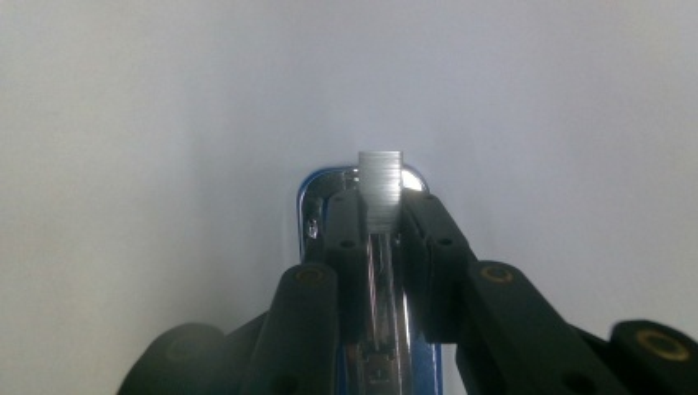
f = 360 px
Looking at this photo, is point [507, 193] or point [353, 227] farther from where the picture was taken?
point [507, 193]
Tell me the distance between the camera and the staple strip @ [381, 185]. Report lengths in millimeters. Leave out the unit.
99
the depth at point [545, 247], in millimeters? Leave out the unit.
154
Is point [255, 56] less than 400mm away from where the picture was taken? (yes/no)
Yes.
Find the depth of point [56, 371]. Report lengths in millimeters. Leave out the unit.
159
